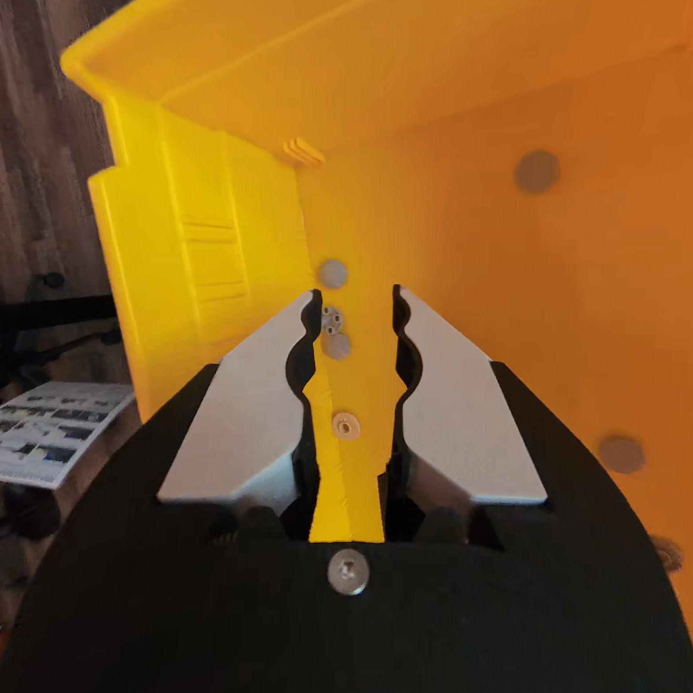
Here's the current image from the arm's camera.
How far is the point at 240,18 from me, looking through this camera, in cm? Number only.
9.1
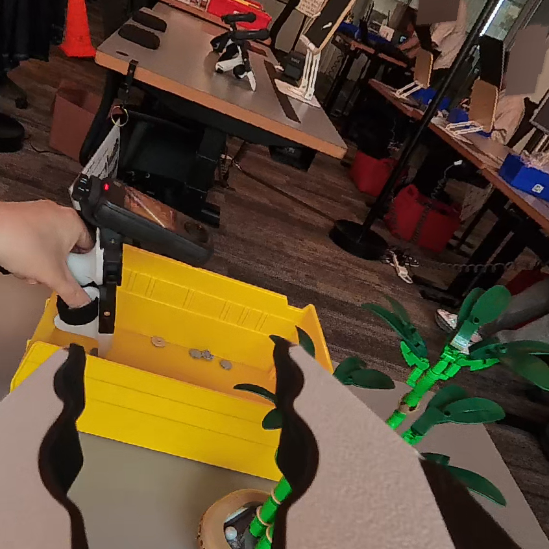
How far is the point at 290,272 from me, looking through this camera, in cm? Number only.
285.2
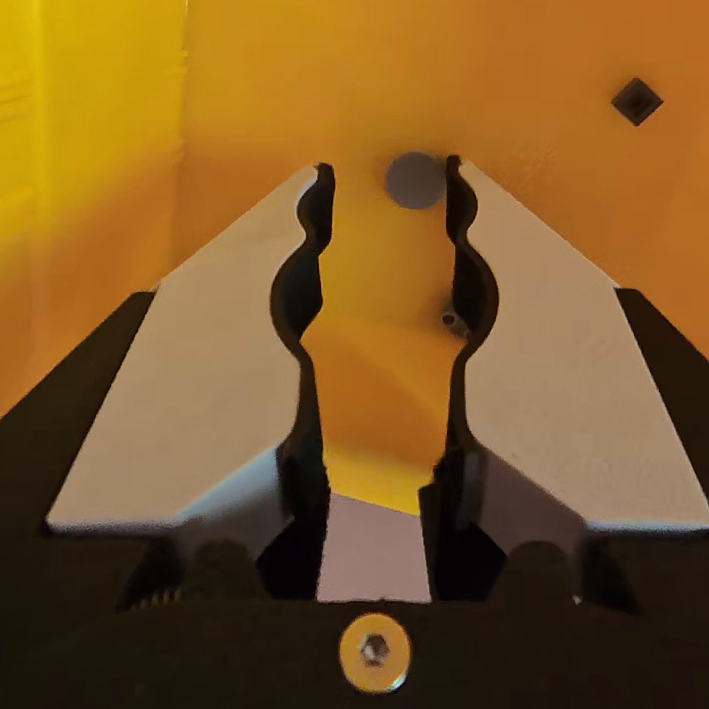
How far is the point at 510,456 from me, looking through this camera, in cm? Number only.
7.3
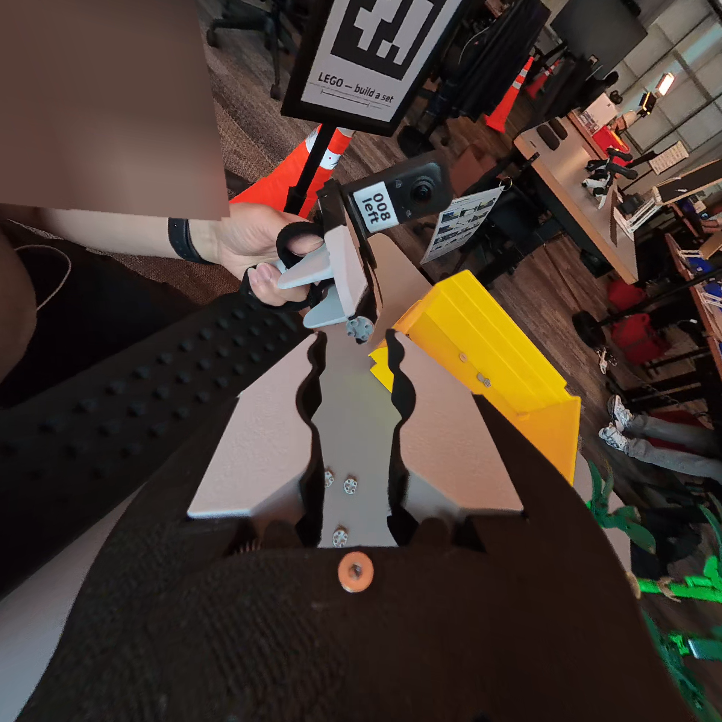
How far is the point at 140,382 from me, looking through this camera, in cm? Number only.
25.7
